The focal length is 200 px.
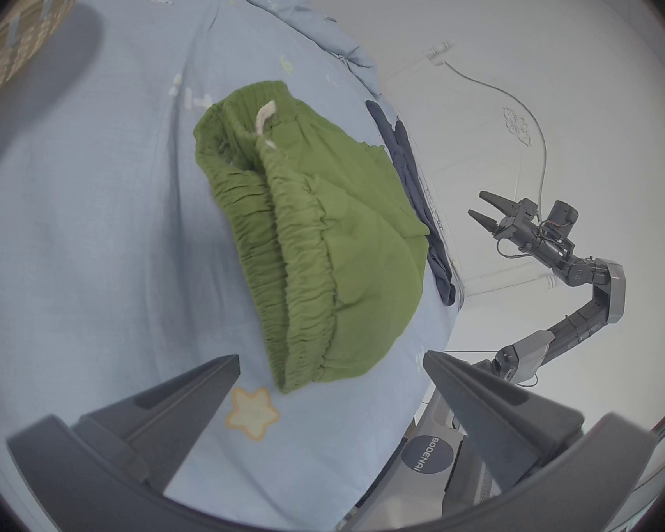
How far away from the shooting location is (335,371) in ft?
0.442

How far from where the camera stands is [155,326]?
0.261 feet

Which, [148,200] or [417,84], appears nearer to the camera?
[148,200]

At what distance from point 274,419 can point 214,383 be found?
6.9 cm

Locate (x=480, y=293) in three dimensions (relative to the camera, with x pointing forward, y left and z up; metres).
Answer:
(0.780, -0.663, -0.128)

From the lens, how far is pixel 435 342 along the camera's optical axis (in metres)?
0.409

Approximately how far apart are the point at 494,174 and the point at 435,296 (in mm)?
695

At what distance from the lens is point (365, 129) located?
0.437 metres

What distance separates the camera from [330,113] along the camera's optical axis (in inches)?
12.26

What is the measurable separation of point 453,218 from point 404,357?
0.813 metres

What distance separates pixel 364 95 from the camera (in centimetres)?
58.4

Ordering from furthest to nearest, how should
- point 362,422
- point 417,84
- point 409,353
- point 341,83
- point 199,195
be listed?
point 417,84 → point 341,83 → point 409,353 → point 362,422 → point 199,195

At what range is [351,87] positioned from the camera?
1.629 feet

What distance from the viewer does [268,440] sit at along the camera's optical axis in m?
0.103

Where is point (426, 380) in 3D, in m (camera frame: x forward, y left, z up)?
(0.323, -0.173, -0.211)

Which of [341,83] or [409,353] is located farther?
[341,83]

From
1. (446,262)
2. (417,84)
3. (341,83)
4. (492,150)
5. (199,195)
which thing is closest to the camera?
(199,195)

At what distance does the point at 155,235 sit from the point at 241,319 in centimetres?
7.1

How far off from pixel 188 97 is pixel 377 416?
0.360m

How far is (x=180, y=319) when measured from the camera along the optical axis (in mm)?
91

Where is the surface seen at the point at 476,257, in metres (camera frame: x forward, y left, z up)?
(0.791, -0.645, 0.035)

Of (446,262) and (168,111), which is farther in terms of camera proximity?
(446,262)

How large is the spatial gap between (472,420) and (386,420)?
0.647 ft
